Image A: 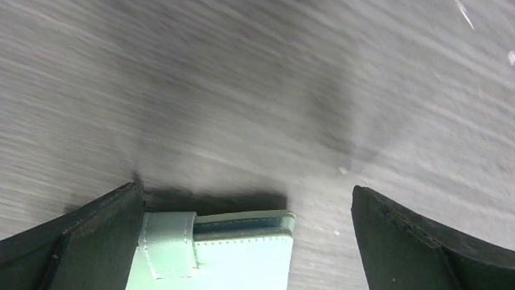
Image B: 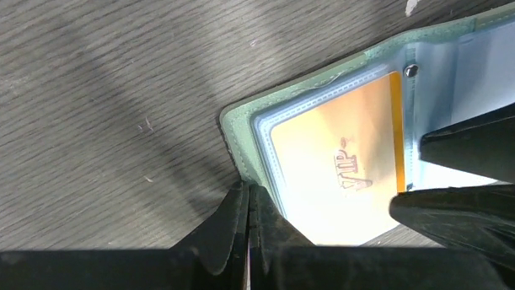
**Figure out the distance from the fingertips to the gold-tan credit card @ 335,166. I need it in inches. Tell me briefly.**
The gap is 1.5 inches.

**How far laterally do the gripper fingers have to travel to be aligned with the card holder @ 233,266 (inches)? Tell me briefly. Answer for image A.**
0.2 inches to the left, more or less.

